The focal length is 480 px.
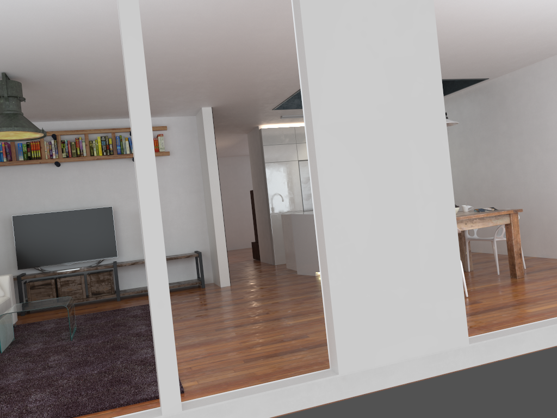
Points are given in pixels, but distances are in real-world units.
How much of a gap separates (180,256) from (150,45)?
3.36 metres

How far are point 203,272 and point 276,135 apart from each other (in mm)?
3052

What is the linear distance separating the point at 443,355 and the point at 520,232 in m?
4.64

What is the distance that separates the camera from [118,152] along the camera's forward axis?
262 inches

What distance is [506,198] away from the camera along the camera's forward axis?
6.82 meters

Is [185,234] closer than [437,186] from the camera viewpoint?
No

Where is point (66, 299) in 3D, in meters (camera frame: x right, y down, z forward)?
(-2.05, 0.87, 4.65)

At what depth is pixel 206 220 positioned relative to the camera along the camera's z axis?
23.6ft

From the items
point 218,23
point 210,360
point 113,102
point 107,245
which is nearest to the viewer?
point 210,360

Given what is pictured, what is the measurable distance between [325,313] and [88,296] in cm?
483

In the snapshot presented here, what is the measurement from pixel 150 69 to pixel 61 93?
1.21m

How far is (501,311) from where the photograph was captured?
3.90 m

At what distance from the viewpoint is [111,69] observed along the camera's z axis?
4645mm

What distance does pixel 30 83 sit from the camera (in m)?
4.78

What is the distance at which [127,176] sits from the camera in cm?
687

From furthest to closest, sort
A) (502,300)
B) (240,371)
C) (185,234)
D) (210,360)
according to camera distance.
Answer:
(185,234)
(502,300)
(210,360)
(240,371)

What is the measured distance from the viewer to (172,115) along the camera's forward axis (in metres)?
7.01

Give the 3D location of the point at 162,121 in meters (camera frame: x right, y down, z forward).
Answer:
(-1.69, -1.28, 7.05)

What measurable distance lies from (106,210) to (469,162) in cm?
541

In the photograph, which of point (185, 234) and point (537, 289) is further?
point (185, 234)

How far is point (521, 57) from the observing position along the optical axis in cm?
579

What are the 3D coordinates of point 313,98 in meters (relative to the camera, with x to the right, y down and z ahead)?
(0.17, -0.55, 2.39)

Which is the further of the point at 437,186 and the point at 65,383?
the point at 65,383
